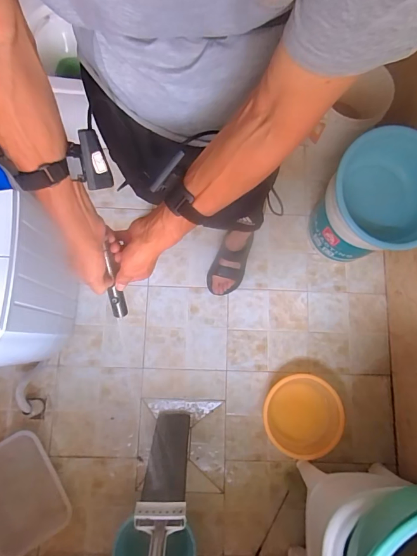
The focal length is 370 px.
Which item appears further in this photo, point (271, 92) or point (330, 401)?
point (330, 401)

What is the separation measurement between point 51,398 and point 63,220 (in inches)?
37.22

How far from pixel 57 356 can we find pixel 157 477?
21.94 inches

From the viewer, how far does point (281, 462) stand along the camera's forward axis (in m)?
1.214

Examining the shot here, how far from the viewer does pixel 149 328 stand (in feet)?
4.281

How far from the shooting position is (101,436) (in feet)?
3.939

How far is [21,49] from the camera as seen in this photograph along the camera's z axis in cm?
35.2

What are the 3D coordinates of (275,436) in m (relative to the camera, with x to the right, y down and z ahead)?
(0.218, 0.517, 1.193)

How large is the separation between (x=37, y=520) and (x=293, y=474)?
78.9 centimetres

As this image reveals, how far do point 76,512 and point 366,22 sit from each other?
4.506ft

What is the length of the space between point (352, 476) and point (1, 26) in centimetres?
122.8

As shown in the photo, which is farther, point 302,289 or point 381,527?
point 302,289

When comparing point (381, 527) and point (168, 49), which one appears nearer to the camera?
point (168, 49)

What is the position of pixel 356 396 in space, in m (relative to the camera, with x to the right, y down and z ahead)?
(0.514, 0.412, 1.272)

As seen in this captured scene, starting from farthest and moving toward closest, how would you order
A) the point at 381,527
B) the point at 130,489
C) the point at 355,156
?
the point at 130,489
the point at 355,156
the point at 381,527

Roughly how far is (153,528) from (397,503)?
52.7 cm

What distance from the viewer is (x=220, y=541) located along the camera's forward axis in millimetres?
1172

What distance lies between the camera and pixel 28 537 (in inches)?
40.91

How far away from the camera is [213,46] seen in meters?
0.397

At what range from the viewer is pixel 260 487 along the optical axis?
121.3 cm

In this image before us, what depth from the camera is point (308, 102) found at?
1.055 feet

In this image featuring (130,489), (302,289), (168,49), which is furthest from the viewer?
(302,289)

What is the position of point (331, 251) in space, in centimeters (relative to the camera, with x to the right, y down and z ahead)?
(42.4, -9.3, 126.8)
